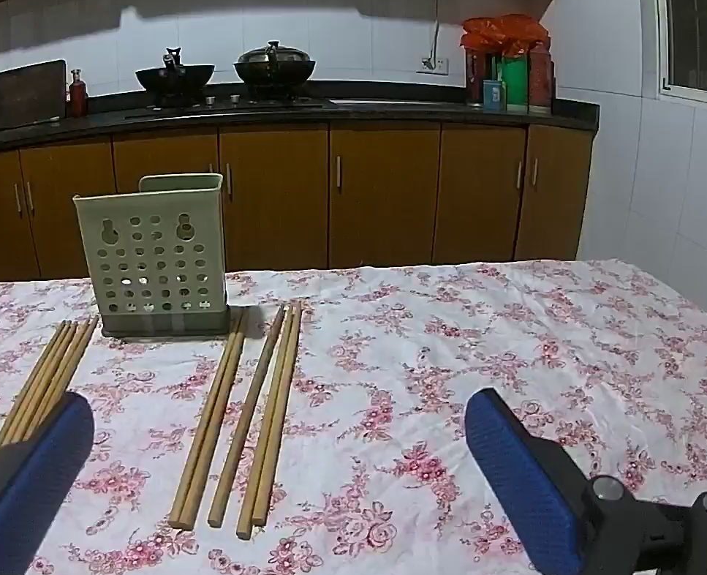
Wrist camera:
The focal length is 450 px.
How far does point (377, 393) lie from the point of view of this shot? The camera is 35.2 centimetres from point (377, 393).
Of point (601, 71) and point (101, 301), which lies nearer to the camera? Point (101, 301) is in front.
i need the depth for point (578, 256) 192.1 centimetres, roughly.
